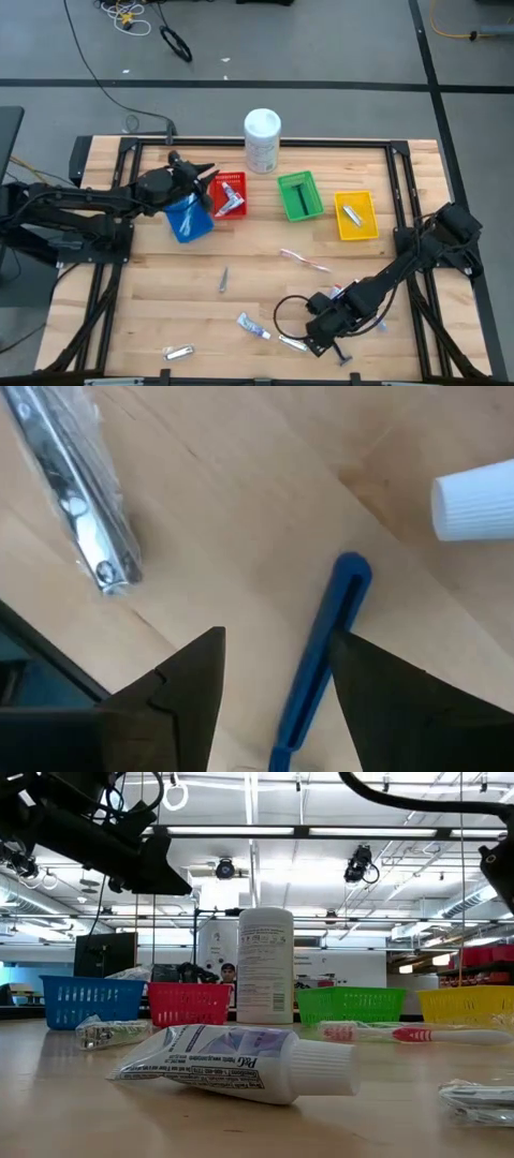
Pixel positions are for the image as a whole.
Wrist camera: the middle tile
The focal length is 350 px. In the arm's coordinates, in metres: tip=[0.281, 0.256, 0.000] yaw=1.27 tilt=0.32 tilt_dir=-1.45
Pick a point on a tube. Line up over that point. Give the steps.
Tube: pixel (501, 494)
Going straight down, the gripper lands at: (296, 614)
Error right in the image ≈ 0.046 m
Error up in the image ≈ 0.049 m
Image right, in the arm's axes = (cos(yaw), sin(yaw)) = (cos(1.27), sin(1.27)) = (0.296, 0.955)
Image up, in the arm's axes = (-sin(yaw), cos(yaw)) = (-0.955, 0.296)
Move = error right × image right + error up × image up = 0.046 × (0.296, 0.955) + 0.049 × (-0.955, 0.296) = (-0.033, 0.058) m
New position = tip + move = (0.281, 0.256) + (-0.033, 0.058) = (0.248, 0.314) m
Length of the move = √((-0.033)² + 0.058²) = 0.067 m
Lined up to begin with (within 0.02 m)? 0.067 ≥ 0.02, so no
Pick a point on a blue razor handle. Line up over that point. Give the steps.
Blue razor handle: pixel (315, 666)
Going straight down, the gripper lands at: (296, 614)
Error right in the image ≈ 0.009 m
Error up in the image ≈ -0.019 m
Image right, in the arm's axes = (cos(yaw), sin(yaw)) = (cos(1.27), sin(1.27)) = (0.296, 0.955)
Image up, in the arm's axes = (-sin(yaw), cos(yaw)) = (-0.955, 0.296)
Move = error right × image right + error up × image up = 0.009 × (0.296, 0.955) + (-0.019) × (-0.955, 0.296) = (0.021, 0.003) m
New position = tip + move = (0.281, 0.256) + (0.021, 0.003) = (0.302, 0.259) m
Length of the move = √(0.021² + 0.003²) = 0.021 m
Lined up to begin with (within 0.02 m)? 0.021 ≥ 0.02, so no
